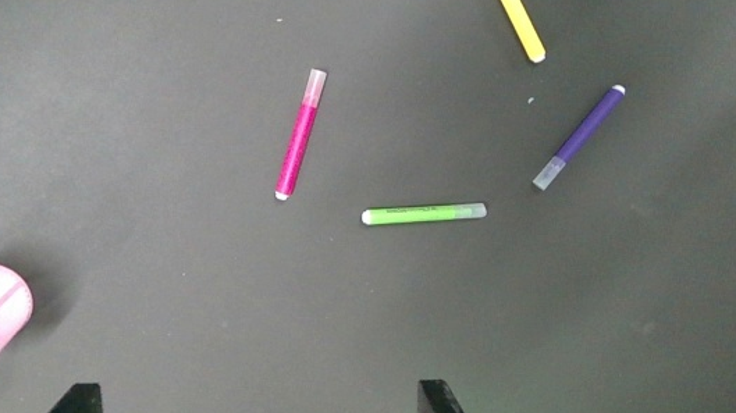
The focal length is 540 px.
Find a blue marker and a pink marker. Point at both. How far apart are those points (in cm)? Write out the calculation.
Blue marker: at (593, 120), depth: about 57.1 cm
Pink marker: at (306, 117), depth: about 53.6 cm
Offset across the image: about 30.6 cm
Depth offset = 57.1 - 53.6 = 3.5 cm
Distance = sqrt(offset across the image^2 + depth offset^2) = sqrt(30.6^2 + 3.5^2) = 30.8 cm
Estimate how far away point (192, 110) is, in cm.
53.0
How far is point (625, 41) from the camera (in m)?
0.56
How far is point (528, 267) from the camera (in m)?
0.61
